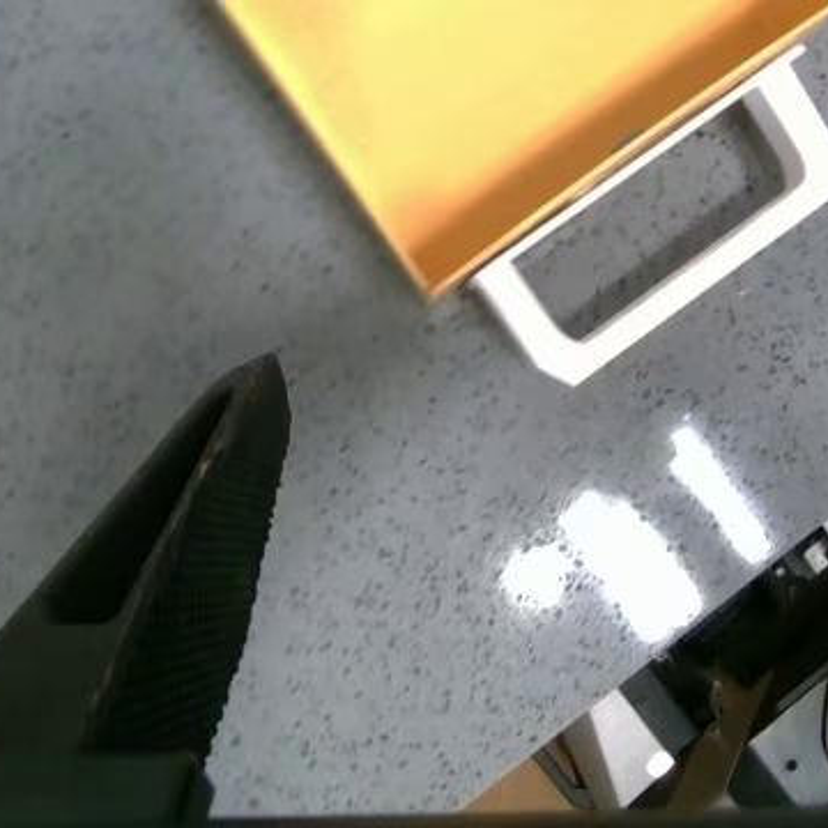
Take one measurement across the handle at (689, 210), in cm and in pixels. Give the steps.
Physical size: about 14.5 cm
Edge pixels: (514, 336), (819, 118)
Size in the image = sqrt((819 - 514)^2 + (336 - 118)^2) = 375 px
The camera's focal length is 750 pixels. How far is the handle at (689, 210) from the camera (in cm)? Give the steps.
Depth = focal length * physical size / size in the image = 750 * 14.5 / 375 = 29.0 cm
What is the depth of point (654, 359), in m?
0.318
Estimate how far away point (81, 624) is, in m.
0.075
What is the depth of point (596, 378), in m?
0.316
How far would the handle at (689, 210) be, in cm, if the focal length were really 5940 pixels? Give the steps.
Depth = focal length * physical size / size in the image = 5940 * 14.5 / 375 = 229.7 cm
